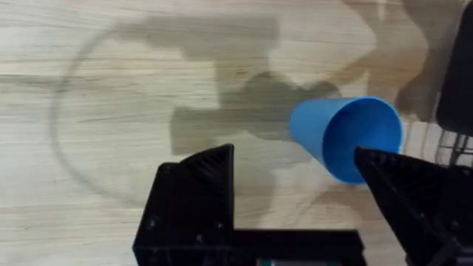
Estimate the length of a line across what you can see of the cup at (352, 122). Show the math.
Real size ≈ 7.0 cm
Opposite edges: (318, 160), (376, 97)
Size in pixels = √((376 - 318)² + (160 - 97)²) = 86 px
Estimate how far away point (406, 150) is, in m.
0.36
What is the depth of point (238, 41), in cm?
29.0
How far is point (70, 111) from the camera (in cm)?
27.6
